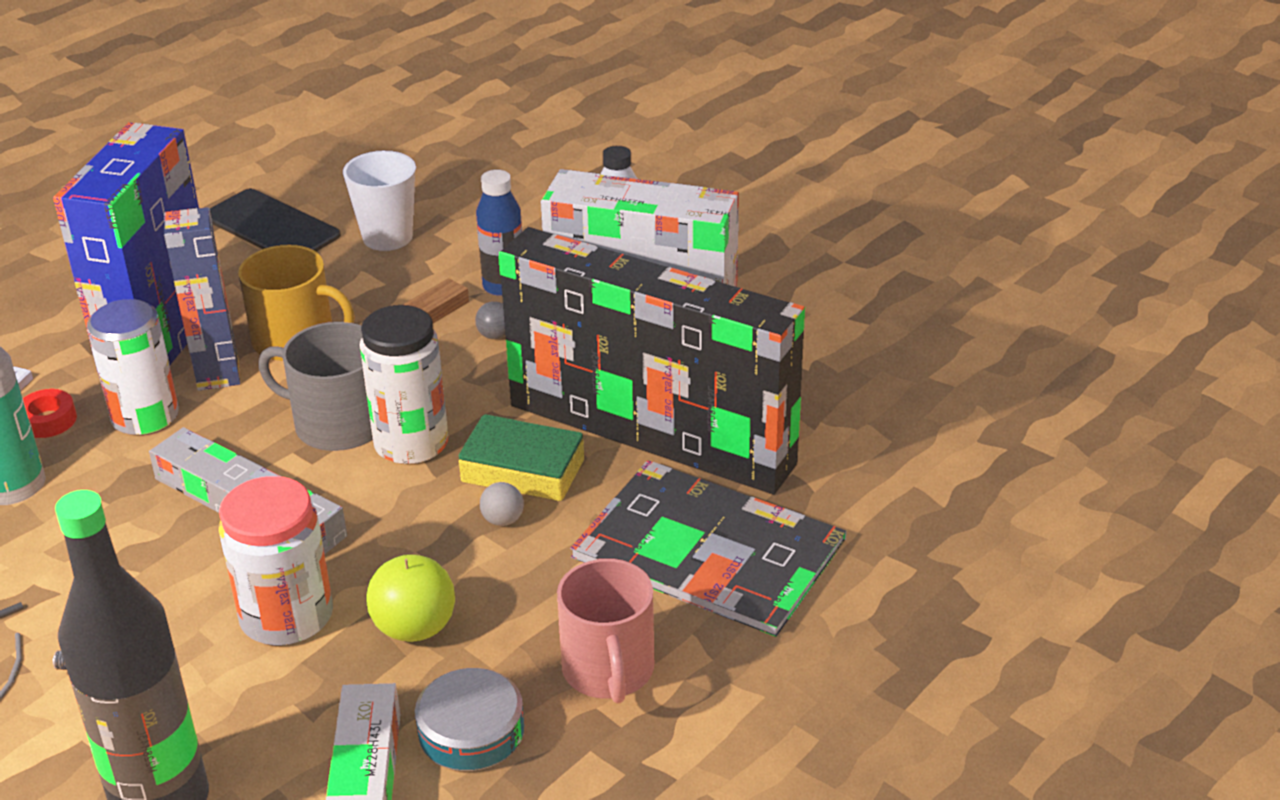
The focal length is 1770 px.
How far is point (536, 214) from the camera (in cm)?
204.8
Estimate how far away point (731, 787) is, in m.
1.379
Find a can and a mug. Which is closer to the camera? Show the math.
Can: pixel (133, 366), depth ≈ 168.4 cm
Mug: pixel (606, 646), depth ≈ 141.7 cm
Compare the depths: 141.7 < 168.4
Answer: mug
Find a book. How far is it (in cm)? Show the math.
Pixel: (713, 546)
Endpoints: (608, 505), (813, 584)
Size in pixels = √((813 − 608)² + (584 − 505)²) = 220 px
Real size ≈ 20.7 cm
Distance = focal length × real size / size in pixels = 1770 × 20.7 / 220 = 166.5 cm
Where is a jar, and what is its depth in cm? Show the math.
Pixel: (275, 560)
Endpoints: (259, 478), (292, 642)
Size in pixels = √((292 − 259)² + (642 − 478)²) = 167 px
Real size ≈ 14.2 cm
Distance = focal length × real size / size in pixels = 1770 × 14.2 / 167 = 150.5 cm
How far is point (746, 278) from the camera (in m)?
1.937
